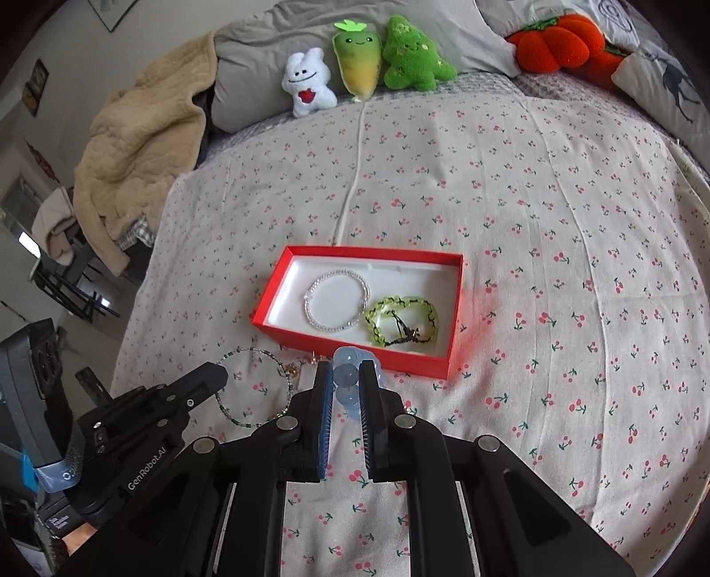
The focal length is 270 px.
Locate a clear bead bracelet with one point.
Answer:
(337, 302)

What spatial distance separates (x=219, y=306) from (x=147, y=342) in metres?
0.206

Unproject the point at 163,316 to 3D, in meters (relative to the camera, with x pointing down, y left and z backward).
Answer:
(0.030, 0.331, -0.409)

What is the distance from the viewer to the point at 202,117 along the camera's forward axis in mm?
663

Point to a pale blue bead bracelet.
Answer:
[349, 377]

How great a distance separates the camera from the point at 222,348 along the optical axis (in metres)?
0.319

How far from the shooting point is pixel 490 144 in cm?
31.4

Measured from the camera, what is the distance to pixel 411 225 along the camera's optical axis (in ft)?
1.004

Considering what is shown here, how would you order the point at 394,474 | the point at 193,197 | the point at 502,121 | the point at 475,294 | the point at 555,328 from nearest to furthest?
the point at 394,474
the point at 555,328
the point at 475,294
the point at 502,121
the point at 193,197

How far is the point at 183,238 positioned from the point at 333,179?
0.404m

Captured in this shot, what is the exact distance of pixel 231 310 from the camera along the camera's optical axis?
0.340 meters

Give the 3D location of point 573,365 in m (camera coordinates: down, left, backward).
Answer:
(0.058, -0.198, -0.173)

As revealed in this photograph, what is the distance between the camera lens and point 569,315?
0.639ft

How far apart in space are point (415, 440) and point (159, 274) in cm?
68.5

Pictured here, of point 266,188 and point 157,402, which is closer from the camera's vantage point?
point 157,402

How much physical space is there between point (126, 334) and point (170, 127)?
68.2 centimetres

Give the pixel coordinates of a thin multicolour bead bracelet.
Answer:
(252, 386)

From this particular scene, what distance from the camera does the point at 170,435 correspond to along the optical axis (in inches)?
4.27

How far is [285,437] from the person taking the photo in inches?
2.74

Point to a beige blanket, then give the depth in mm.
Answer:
(142, 147), 672 mm

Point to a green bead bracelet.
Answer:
(401, 321)

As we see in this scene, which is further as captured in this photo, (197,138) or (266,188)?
(197,138)

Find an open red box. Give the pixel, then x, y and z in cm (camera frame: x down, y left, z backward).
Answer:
(269, 293), at (-0.7, 7.9, -26.8)
